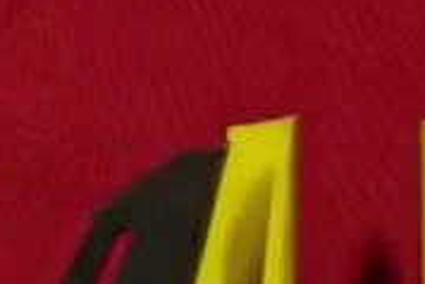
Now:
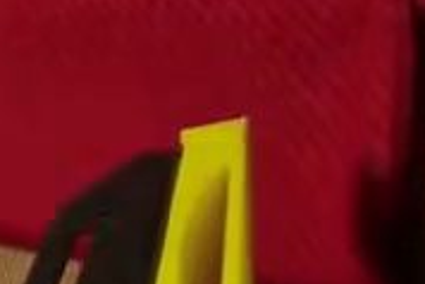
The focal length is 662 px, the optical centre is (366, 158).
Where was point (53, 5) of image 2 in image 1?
[105, 158]
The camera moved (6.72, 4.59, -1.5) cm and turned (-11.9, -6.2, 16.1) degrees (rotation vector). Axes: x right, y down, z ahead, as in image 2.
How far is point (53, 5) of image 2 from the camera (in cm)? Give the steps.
Match in image 1: (105, 158)
Lens distortion: too large to triangulate
Estimated depth ≈ 30.8 cm
